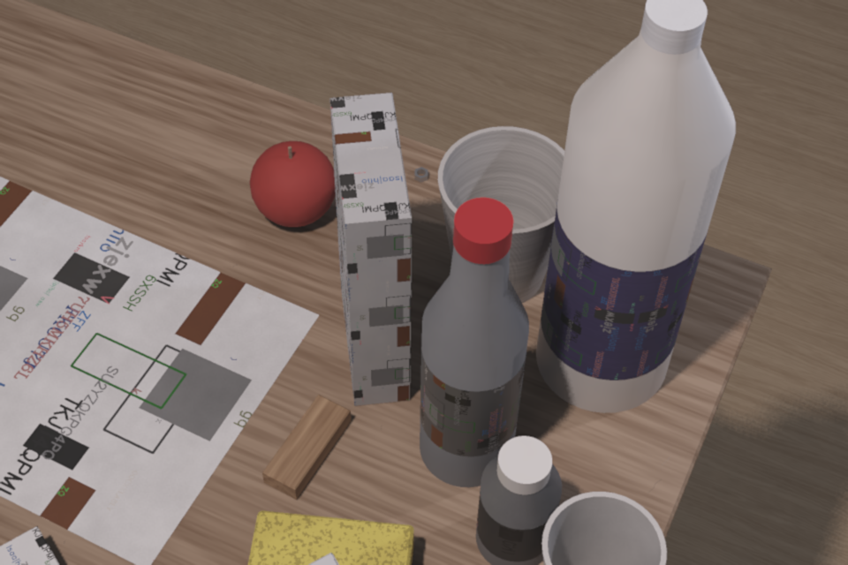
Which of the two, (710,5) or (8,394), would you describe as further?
(710,5)

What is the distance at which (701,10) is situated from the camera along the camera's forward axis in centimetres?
67.8

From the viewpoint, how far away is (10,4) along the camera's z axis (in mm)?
1121

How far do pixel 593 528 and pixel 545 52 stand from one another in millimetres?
1691

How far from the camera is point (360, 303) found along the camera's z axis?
811 millimetres

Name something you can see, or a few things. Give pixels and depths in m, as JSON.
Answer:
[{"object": "block", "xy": [306, 447], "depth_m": 0.868}, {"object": "box", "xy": [373, 245], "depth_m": 0.768}]

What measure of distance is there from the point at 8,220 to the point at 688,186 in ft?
1.672

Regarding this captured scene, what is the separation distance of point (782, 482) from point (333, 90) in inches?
38.49

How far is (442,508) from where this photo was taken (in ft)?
2.826

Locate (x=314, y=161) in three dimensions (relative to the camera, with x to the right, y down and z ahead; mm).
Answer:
(-76, -84, 957)

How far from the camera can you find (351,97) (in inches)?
31.61

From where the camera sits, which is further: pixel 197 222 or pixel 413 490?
pixel 197 222

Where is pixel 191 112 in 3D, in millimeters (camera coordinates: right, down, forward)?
(-177, -129, 1054)

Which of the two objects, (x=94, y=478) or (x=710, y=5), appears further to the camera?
(x=710, y=5)

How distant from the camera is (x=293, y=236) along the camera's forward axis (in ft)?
3.234

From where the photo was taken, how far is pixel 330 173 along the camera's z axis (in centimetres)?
96.6

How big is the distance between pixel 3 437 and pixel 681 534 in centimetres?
117.9

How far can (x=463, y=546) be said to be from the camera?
847 millimetres
